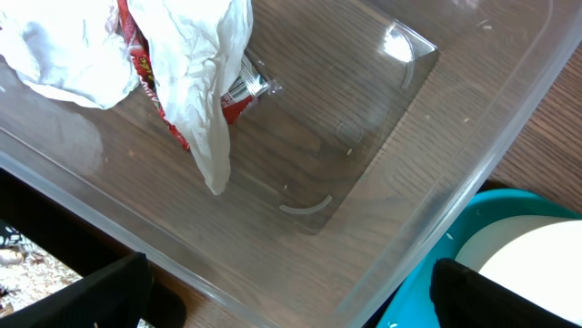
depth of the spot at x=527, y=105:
19.7 cm
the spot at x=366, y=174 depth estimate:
21.2 cm
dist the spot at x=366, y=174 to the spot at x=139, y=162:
16.8 cm
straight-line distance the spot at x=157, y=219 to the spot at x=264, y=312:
11.1 cm
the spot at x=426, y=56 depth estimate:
19.6 cm
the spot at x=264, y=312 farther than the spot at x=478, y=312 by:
16.1 cm
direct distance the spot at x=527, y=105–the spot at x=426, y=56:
7.6 cm
